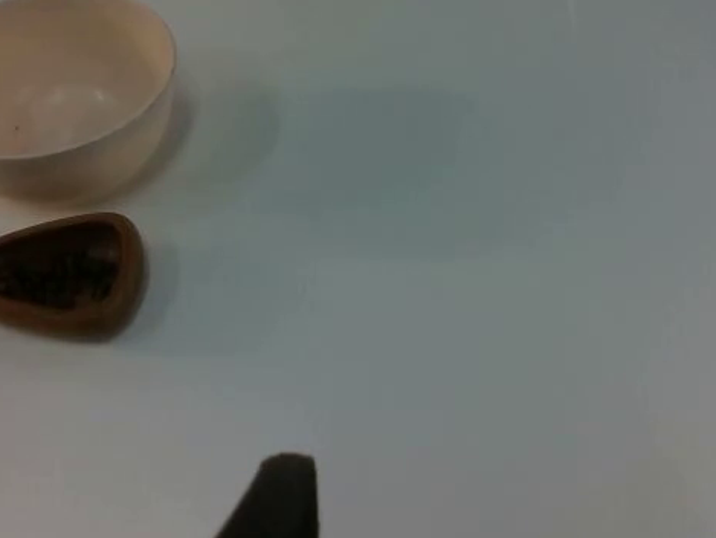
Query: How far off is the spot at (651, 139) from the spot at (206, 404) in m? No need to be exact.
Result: 0.31 meters.
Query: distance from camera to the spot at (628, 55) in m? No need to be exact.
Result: 0.61 meters.
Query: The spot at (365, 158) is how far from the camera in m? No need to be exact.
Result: 0.56 meters.
